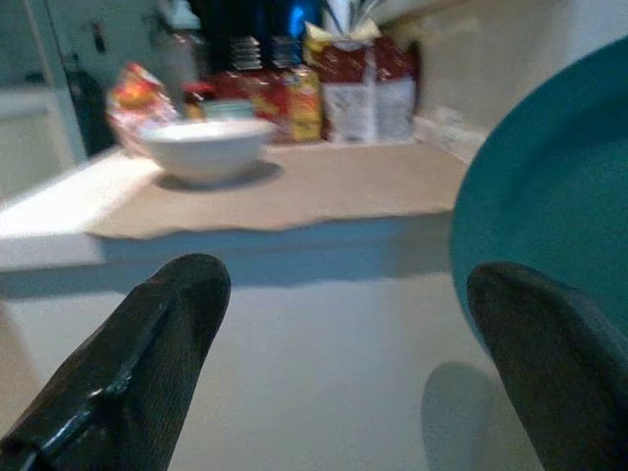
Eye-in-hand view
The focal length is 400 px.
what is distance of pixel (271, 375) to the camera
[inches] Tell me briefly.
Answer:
Close to 17.8 inches.
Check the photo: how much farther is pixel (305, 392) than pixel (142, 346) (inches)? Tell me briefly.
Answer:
About 16.0 inches further away.
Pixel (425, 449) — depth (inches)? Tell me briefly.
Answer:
About 21.2 inches from the camera.
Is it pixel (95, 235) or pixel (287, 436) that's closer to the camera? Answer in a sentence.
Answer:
The closer one is pixel (95, 235).
